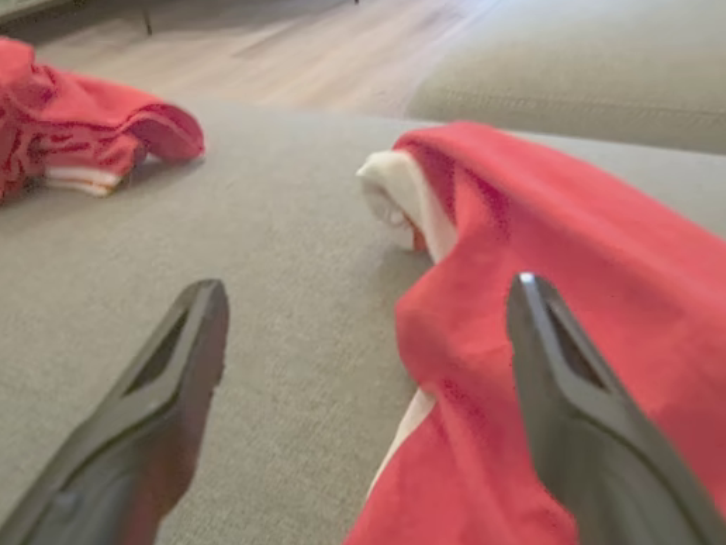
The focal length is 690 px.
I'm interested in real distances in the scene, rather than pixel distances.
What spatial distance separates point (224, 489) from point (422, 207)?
5.11 inches

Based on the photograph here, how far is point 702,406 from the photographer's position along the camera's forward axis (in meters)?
0.166

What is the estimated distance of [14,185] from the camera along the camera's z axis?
440mm

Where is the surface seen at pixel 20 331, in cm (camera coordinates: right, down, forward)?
(-15.6, 2.7, 31.5)

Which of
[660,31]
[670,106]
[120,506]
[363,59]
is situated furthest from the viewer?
[363,59]

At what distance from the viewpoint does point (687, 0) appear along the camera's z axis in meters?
0.692

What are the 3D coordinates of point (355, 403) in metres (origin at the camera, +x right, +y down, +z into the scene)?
(-0.003, 0.047, 0.251)

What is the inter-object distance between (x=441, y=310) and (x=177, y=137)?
27.1cm

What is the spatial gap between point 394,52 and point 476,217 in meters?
1.712

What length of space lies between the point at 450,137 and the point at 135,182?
0.802 ft

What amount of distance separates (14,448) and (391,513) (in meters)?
0.149

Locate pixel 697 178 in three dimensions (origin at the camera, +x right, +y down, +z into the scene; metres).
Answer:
(0.180, -0.051, 0.372)

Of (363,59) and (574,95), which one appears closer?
(574,95)

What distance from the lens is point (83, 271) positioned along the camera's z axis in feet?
1.146

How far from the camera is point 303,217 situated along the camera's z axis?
365 millimetres

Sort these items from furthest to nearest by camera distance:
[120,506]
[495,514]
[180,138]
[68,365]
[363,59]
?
[363,59] > [180,138] > [68,365] > [495,514] > [120,506]

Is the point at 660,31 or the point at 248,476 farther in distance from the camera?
the point at 660,31

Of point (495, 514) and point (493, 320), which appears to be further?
point (493, 320)

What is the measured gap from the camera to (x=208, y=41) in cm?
212.9

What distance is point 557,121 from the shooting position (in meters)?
0.600

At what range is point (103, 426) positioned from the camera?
80 millimetres

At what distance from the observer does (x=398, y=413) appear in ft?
0.805

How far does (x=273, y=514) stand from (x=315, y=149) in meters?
0.276
